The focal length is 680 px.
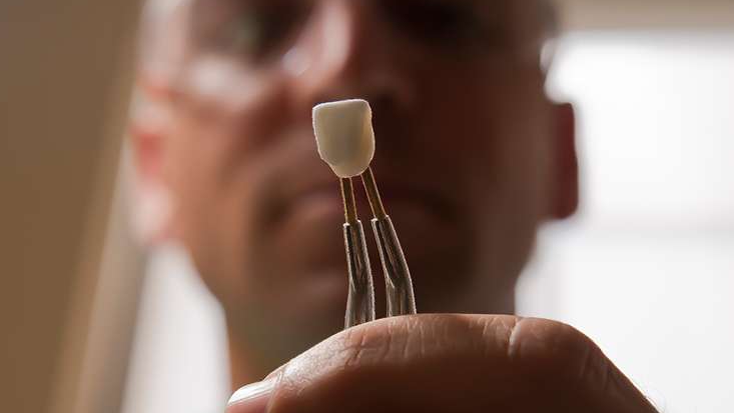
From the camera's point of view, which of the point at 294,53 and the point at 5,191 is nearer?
the point at 294,53

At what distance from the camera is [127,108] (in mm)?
916

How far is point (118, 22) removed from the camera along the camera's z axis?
3.26ft

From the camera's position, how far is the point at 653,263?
0.76 meters

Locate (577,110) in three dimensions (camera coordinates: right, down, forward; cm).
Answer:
(15, -6, 50)

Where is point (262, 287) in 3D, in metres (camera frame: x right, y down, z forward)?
(-0.04, 0.04, 0.29)

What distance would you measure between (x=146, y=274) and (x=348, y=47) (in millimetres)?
638

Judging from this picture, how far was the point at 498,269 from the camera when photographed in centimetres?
31

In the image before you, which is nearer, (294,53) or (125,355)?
(294,53)

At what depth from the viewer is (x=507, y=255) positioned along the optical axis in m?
0.32

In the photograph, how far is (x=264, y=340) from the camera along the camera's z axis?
0.30 meters

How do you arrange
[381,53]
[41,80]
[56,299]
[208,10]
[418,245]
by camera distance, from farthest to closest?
[41,80], [56,299], [208,10], [381,53], [418,245]

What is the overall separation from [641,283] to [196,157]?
1.72ft

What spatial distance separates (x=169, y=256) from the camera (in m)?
0.87

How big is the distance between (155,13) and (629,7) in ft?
2.62

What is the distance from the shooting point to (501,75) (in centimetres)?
36

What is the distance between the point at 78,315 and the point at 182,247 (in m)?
0.44

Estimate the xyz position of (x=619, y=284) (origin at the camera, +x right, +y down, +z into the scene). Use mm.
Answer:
(267, 86, 727)

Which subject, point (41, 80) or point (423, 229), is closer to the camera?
point (423, 229)

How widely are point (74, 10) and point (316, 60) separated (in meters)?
0.82

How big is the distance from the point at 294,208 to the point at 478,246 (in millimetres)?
79

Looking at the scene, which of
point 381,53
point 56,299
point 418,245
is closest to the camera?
point 418,245

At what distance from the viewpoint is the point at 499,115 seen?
0.34m
